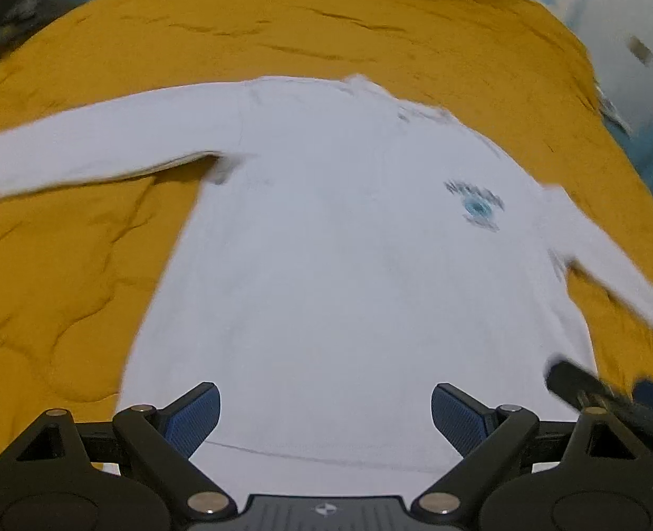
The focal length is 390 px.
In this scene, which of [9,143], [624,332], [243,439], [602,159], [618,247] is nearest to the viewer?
[243,439]

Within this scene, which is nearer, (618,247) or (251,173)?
(251,173)

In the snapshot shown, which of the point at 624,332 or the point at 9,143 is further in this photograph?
the point at 624,332

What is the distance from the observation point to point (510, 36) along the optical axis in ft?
4.041

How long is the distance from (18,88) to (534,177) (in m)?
0.906

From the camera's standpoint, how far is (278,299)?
381 mm

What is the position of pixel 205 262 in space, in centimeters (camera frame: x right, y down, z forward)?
(-12.4, -0.4, 39.2)

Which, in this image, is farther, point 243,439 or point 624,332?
point 624,332

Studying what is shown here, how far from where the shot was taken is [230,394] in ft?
1.022

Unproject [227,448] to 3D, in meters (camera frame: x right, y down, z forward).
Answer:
(-0.080, 0.145, 0.283)

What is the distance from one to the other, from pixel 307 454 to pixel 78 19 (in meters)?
0.900

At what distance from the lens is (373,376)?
353mm

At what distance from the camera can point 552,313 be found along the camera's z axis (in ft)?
1.503

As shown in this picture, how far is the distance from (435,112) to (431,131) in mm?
73

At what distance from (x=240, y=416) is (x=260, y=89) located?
1.605 feet

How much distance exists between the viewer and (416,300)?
420 millimetres

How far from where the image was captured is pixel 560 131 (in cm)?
84.4

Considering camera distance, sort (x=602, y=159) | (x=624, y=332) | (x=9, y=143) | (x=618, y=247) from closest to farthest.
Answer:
(x=9, y=143) < (x=624, y=332) < (x=618, y=247) < (x=602, y=159)

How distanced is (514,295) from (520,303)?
13 mm

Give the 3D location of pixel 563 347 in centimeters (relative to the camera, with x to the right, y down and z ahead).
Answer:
(29.6, 9.7, 42.1)

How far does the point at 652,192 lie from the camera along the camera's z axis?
1524 millimetres

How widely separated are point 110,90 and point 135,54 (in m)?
0.128

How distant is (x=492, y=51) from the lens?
3.610 ft
